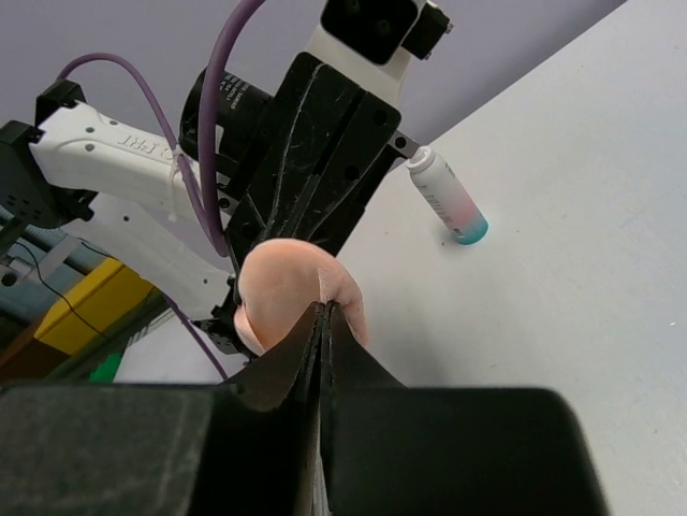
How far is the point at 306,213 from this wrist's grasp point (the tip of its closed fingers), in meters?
0.06

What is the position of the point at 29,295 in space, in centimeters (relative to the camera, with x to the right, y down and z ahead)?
(-262.2, 25.7, 346.4)

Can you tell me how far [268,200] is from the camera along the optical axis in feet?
0.72

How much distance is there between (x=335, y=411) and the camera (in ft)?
0.11

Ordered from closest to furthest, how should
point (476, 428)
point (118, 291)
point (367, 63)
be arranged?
1. point (476, 428)
2. point (367, 63)
3. point (118, 291)

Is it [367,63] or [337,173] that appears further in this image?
[367,63]

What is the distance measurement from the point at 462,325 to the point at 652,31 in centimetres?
47.9

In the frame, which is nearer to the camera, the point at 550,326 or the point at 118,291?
the point at 550,326

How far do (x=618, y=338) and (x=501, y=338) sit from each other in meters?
0.10

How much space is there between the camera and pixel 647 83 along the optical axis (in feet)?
1.67

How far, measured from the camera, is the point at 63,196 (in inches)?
15.60

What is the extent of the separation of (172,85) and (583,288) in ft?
2.16

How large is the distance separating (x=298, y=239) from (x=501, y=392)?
0.15 m

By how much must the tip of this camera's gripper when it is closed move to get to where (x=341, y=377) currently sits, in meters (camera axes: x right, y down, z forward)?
(0.006, 0.005, -0.068)

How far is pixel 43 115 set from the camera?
37.4 cm

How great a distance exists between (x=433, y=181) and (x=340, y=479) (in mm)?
477

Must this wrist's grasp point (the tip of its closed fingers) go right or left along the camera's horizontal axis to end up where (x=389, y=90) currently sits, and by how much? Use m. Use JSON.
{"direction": "right", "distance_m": 0.032}

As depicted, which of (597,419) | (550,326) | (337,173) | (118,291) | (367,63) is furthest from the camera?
(118,291)

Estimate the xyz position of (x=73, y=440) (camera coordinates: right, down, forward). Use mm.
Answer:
(-20, 13, 31)

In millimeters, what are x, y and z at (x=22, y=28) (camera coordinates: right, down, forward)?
(-473, -346, 613)

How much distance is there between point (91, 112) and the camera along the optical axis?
1.203 ft

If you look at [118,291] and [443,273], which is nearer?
[443,273]

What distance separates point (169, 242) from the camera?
499mm

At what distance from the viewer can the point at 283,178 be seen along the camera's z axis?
192 millimetres

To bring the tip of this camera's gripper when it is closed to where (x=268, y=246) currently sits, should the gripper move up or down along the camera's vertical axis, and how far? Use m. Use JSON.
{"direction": "up", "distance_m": 0.023}

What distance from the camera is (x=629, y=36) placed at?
0.58m
